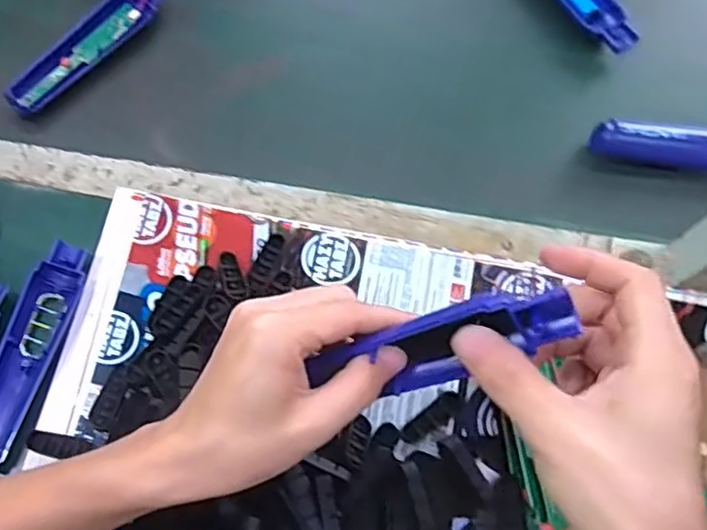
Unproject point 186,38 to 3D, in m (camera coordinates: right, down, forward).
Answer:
(-0.152, -0.201, 0.585)

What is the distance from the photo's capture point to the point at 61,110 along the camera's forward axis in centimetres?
55.0

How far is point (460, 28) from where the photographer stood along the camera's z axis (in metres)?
0.654

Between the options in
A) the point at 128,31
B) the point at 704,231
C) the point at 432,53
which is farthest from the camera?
the point at 432,53

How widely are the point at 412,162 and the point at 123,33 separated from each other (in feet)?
0.915

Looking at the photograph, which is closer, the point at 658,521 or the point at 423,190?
the point at 658,521

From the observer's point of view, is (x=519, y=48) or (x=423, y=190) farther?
(x=519, y=48)

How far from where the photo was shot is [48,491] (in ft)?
0.942

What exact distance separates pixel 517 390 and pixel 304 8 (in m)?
0.453

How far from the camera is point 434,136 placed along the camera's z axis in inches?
23.71

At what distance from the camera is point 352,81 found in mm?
608

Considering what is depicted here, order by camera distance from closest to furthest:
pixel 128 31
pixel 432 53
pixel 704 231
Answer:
1. pixel 704 231
2. pixel 128 31
3. pixel 432 53

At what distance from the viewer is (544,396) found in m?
0.296

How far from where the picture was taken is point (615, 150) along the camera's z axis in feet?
1.917

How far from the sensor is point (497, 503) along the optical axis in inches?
17.33

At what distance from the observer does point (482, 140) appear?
60.5 cm

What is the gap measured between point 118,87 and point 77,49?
0.047 m

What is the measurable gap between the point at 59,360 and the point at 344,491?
0.729 feet

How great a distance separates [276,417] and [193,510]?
0.421 ft

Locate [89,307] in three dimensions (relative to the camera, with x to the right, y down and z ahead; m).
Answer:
(-0.198, 0.031, 0.458)

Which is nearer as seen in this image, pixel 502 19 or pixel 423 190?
pixel 423 190

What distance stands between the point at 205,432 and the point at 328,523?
0.419 ft

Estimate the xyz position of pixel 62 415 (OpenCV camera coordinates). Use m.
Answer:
(-0.207, 0.107, 0.426)
